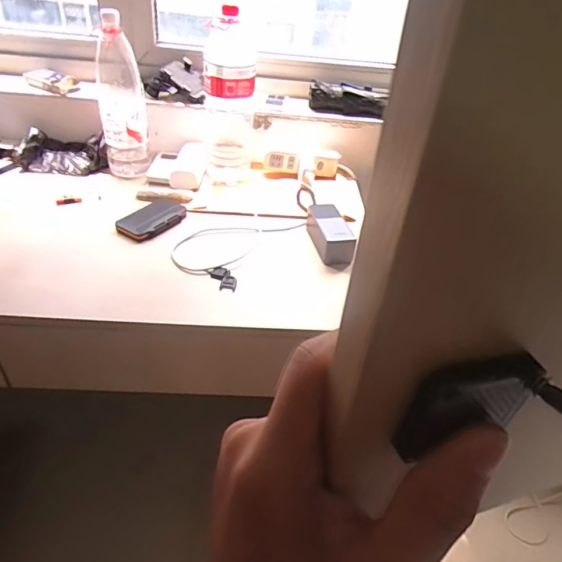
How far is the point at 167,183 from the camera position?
0.959 metres

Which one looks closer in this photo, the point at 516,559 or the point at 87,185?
the point at 87,185

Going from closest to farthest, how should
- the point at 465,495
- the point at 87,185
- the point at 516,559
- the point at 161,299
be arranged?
1. the point at 465,495
2. the point at 161,299
3. the point at 87,185
4. the point at 516,559

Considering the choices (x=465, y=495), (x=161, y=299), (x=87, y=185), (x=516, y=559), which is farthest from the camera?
(x=516, y=559)

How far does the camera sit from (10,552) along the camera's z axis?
1.104 meters

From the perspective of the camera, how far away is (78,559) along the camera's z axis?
1.154 metres

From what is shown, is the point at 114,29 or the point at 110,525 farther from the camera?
the point at 110,525

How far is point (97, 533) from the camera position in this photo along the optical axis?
3.885ft

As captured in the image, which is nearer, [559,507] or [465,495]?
[465,495]

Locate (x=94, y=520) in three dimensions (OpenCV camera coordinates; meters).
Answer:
(-0.493, 0.635, 1.194)

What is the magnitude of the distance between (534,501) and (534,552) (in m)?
0.128

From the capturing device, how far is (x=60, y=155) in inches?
39.60

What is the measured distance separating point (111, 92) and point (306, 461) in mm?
938

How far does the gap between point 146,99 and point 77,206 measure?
27.2 centimetres

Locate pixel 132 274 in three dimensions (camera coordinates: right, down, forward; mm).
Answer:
(-263, -11, 797)

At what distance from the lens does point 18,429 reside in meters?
1.125

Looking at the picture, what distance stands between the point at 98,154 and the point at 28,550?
99.6 centimetres

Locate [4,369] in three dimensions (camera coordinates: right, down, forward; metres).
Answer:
(-0.431, 0.139, 0.703)

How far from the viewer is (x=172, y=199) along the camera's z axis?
898mm

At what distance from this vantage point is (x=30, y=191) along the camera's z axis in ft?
3.071

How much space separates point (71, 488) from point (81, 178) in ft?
2.678

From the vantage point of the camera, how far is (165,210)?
85.9 centimetres

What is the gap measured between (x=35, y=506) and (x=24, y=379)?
0.650 meters
